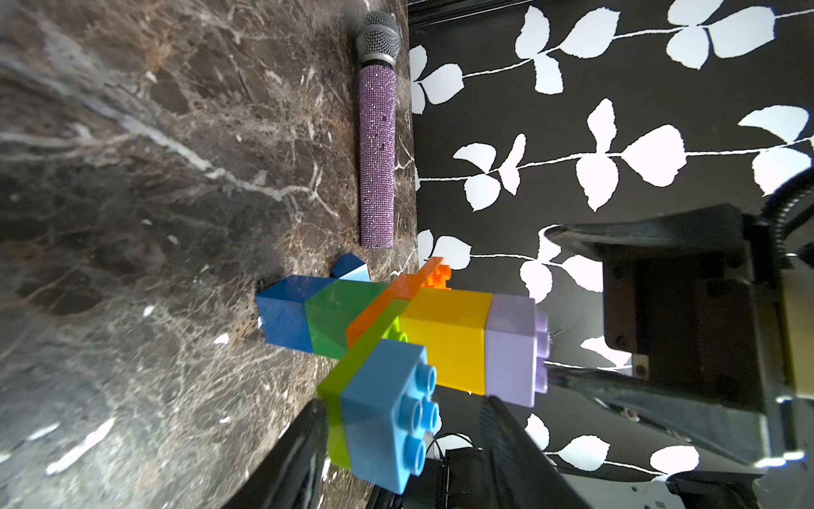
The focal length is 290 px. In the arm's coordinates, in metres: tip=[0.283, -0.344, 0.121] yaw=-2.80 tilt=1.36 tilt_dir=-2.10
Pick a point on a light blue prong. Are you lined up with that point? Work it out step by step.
Light blue prong: at (411, 416)
Where the gripper would land if lowered vertically: (164, 388)
Gap right in the picture ≈ -0.008 m (measured parallel to the ground, though from here the point appears right of the landing spot)
Gap up in the picture ≈ 0.001 m
Picture right, in the arm's axes = (cos(yaw), sin(yaw)) = (cos(-2.80), sin(-2.80)) = (-0.942, -0.335)
Picture up, in the arm's axes = (-sin(yaw), cos(yaw)) = (0.335, -0.942)
Move = gap right × picture right + gap up × picture up = -0.008 × (-0.942, -0.335) + 0.001 × (0.335, -0.942) = (0.008, 0.002) m
New position = tip + move = (0.283, -0.344) + (0.008, 0.002) = (0.291, -0.342) m
Distance to move = √(0.008² + 0.002²) = 0.008 m
Lined up (within 0.02 m)? 0.008 < 0.02, so yes
